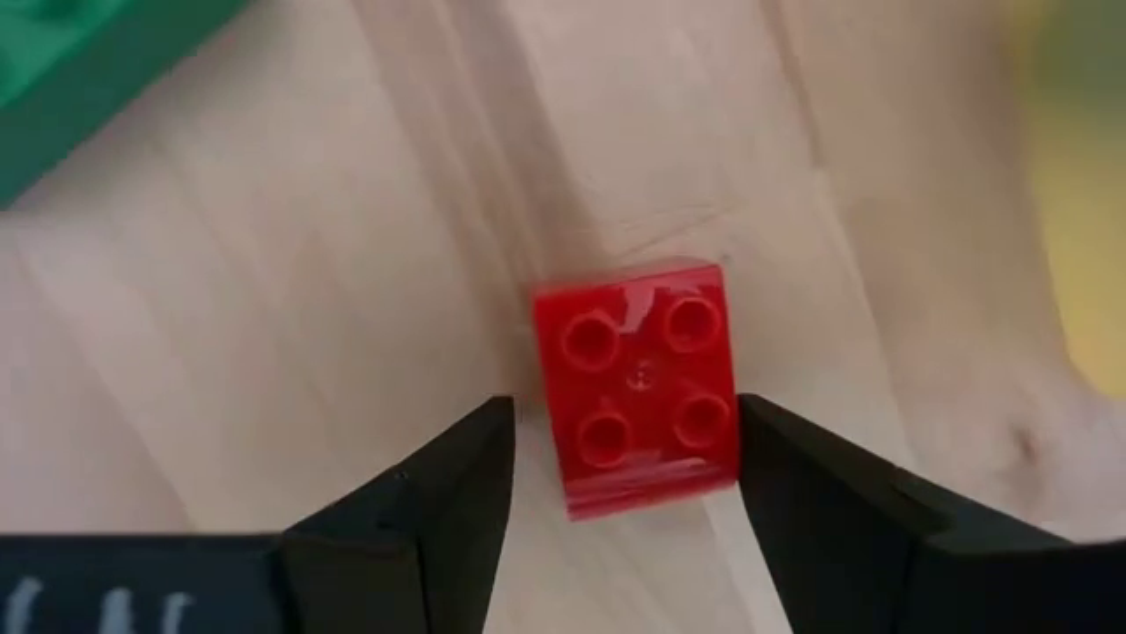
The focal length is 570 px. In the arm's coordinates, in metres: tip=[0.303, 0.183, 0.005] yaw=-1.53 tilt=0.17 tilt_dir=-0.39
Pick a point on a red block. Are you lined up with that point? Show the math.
Red block: pixel (639, 388)
Where the gripper would land: (620, 416)
Offset right in the image ≈ 0.000 m
Offset up in the image ≈ 0.010 m
Image right, in the arm's axes = (cos(yaw), sin(yaw)) = (cos(-1.53), sin(-1.53)) = (0.041, -0.999)
Image up, in the arm's axes = (-sin(yaw), cos(yaw)) = (0.999, 0.041)
Move = offset right * image right + offset up * image up = 0.000 * (0.041, -0.999) + 0.010 * (0.999, 0.041) = (0.010, 0.000) m
Target = tip + move = (0.303, 0.183) + (0.010, 0.000) = (0.313, 0.183) m
Distance to move = sqrt(0.010^2 + 0.000^2) = 0.010 m
Lined up (within 0.02 m)? 0.010 < 0.02, so yes
